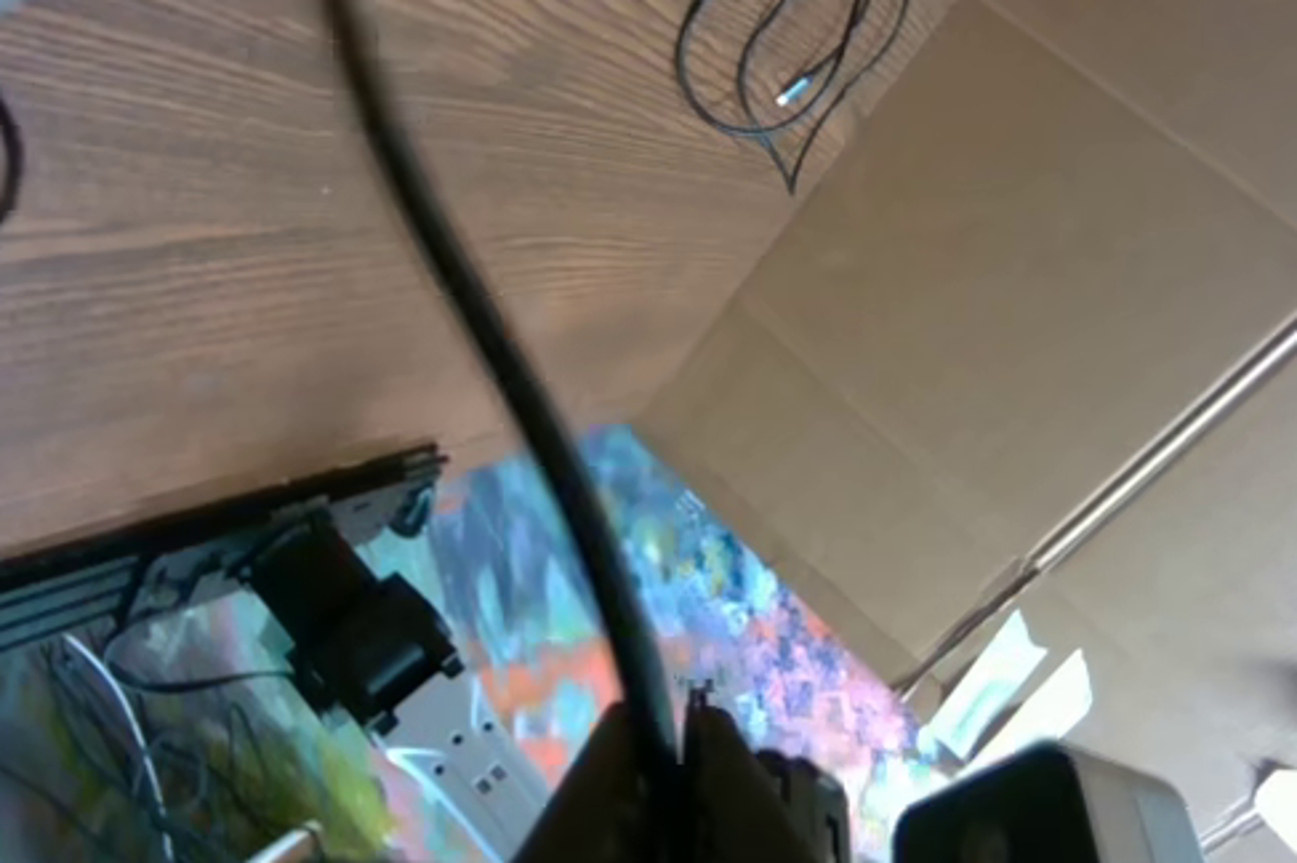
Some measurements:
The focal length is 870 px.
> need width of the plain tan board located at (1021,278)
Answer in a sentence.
I'd put it at 16.1 in.
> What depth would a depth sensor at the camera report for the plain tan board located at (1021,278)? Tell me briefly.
Looks like 33.1 in.
